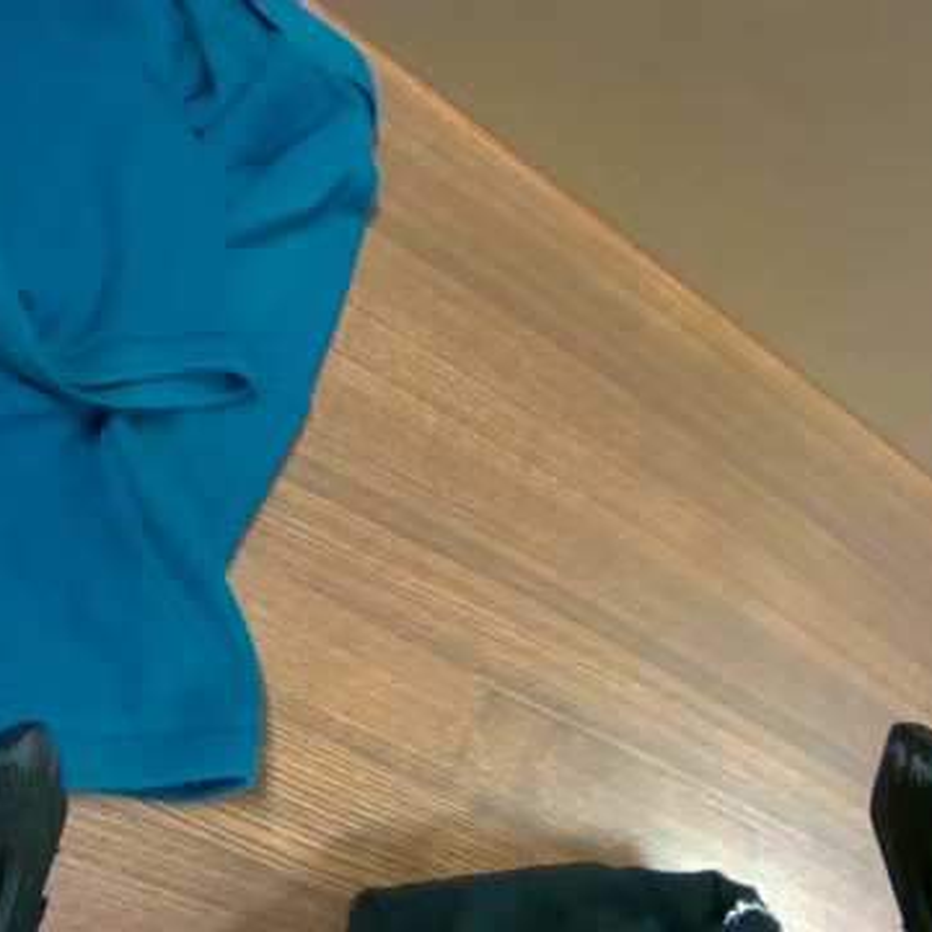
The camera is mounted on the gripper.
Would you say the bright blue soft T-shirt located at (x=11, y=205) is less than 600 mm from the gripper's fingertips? yes
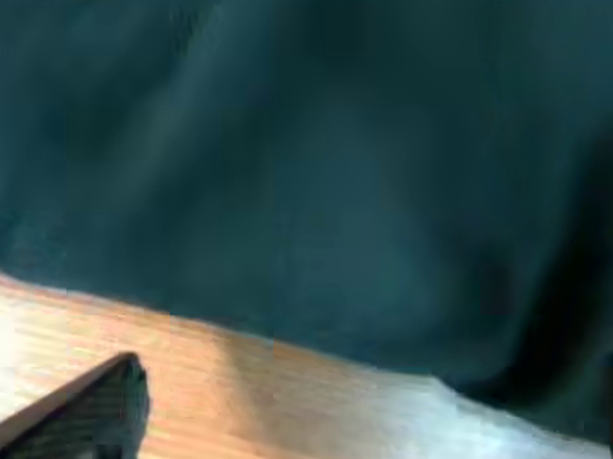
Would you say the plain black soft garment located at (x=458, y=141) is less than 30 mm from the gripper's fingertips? no
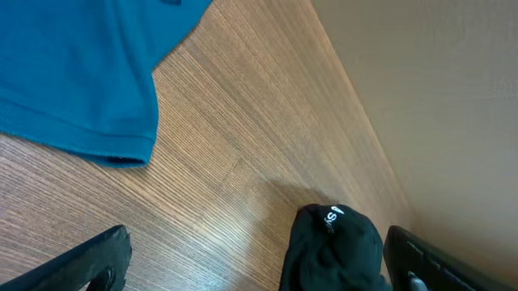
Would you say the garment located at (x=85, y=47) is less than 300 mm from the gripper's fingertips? yes
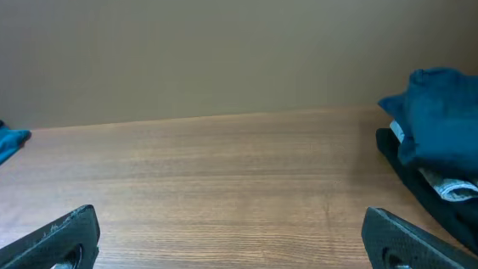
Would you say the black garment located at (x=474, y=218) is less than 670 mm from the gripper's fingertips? yes
